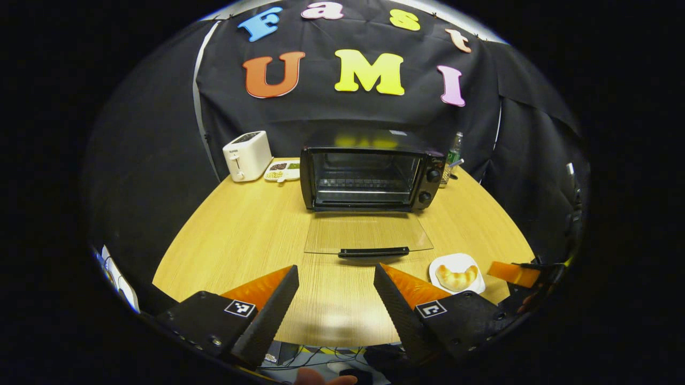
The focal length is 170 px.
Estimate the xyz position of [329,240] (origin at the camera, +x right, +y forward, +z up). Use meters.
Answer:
(-0.025, 0.352, -0.106)

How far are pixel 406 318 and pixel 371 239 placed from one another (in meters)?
0.295

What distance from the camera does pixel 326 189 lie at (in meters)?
0.408

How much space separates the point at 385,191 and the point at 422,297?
342 mm

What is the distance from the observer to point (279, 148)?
2.408 ft

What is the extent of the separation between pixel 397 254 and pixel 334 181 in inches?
10.14

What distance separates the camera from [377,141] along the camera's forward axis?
0.370m

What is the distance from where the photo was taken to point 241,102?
0.569 m

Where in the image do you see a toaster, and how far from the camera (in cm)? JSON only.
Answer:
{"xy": [248, 155], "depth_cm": 47.6}

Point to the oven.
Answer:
[372, 171]

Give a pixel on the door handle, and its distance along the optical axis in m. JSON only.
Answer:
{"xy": [373, 251], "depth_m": 0.279}

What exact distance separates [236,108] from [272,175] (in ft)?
1.492

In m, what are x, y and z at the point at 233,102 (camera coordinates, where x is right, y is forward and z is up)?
(-0.494, 0.555, 0.490)

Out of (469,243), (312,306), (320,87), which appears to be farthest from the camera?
(320,87)

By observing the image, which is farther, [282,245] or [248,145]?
[248,145]

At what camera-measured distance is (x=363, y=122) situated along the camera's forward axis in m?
0.683

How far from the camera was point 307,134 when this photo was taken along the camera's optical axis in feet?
2.309

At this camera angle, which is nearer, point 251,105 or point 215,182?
point 251,105

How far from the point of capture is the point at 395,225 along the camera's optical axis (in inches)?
15.38

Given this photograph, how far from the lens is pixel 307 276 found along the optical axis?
0.274 meters
